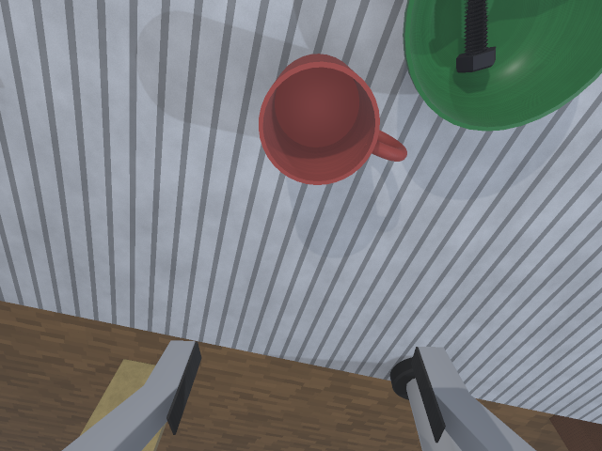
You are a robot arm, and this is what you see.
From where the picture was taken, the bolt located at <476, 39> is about 22.7 centimetres away.
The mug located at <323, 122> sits 28.1 centimetres from the camera.
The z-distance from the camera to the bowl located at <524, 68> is 24.3 centimetres.
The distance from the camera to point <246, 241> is 35.9 centimetres.
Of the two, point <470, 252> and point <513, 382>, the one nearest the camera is point <470, 252>.
